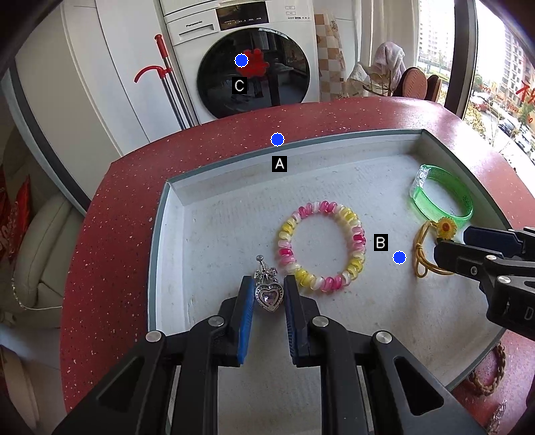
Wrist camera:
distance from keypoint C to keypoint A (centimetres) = 69.7
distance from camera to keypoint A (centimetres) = 24.2
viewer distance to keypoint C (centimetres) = 62.5
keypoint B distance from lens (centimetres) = 12.8
